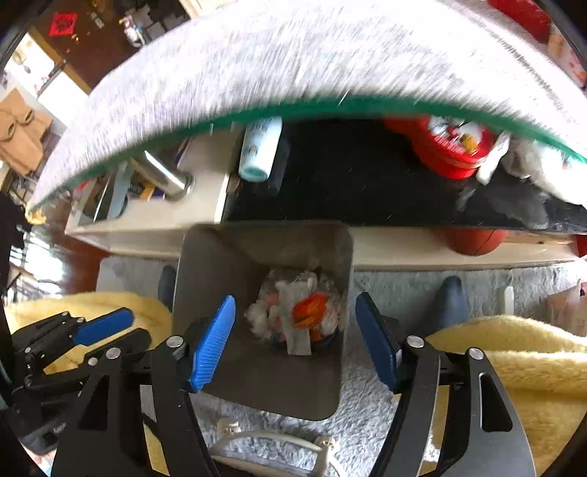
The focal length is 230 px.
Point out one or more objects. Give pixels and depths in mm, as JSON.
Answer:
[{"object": "pale flat strip", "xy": [298, 340], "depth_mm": 366}, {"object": "bright orange wrapper", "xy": [311, 311], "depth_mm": 370}, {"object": "shaggy rug", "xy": [385, 293], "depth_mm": 390}, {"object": "trash wad", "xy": [282, 293], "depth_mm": 390}, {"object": "grey bin", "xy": [182, 293], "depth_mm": 231}]

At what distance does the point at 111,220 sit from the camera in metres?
0.319

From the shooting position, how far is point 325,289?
15.17 inches

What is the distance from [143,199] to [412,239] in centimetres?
44.7

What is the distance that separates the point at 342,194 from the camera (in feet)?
0.801

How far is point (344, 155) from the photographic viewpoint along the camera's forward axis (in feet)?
0.847

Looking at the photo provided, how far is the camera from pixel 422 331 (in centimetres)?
34.0

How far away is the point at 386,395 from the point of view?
33.1 cm

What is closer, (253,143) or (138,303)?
(253,143)

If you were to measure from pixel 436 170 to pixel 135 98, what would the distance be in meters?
0.314

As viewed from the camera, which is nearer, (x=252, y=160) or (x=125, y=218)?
(x=252, y=160)

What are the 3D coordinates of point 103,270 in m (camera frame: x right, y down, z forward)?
(-0.687, 0.105, 0.601)

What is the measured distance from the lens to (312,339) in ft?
1.185

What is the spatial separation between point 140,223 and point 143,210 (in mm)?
21

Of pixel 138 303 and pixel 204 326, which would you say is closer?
pixel 204 326

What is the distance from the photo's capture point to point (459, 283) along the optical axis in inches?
13.72

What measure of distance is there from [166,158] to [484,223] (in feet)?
1.339

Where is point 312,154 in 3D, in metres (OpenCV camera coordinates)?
(0.025, -0.109, 0.269)
